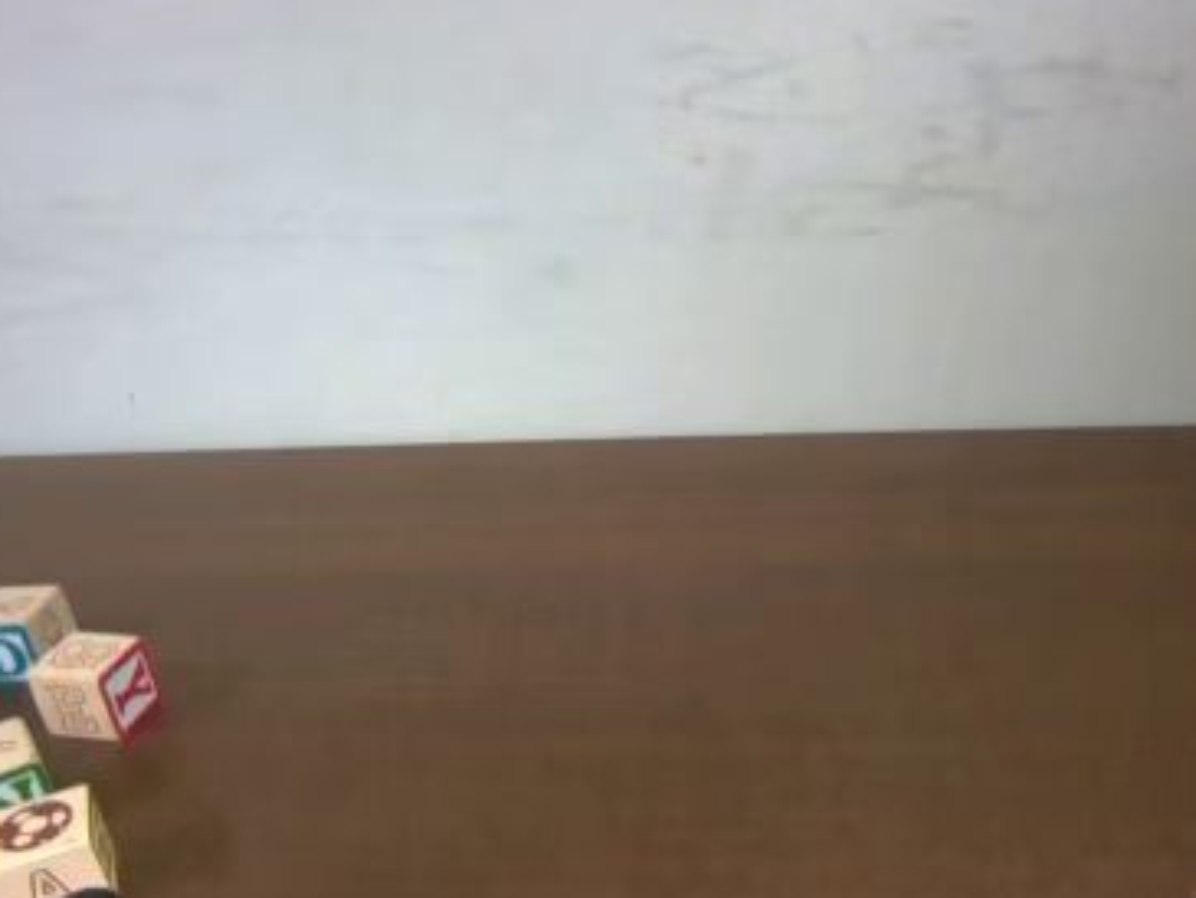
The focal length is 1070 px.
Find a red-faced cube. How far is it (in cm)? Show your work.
Position in the image: (93, 680)
Opposite edges: (93, 634), (93, 739)
Size in pixels = 739 - 634 = 105 px
True size ≈ 4.0 cm
Depth = focal length * true size / size in pixels = 1070 * 4.0 / 105 = 40.8 cm
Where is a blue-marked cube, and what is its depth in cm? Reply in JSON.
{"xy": [21, 617], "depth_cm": 42.8}
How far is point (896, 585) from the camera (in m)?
0.480
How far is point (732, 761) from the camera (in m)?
0.378
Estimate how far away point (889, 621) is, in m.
0.453
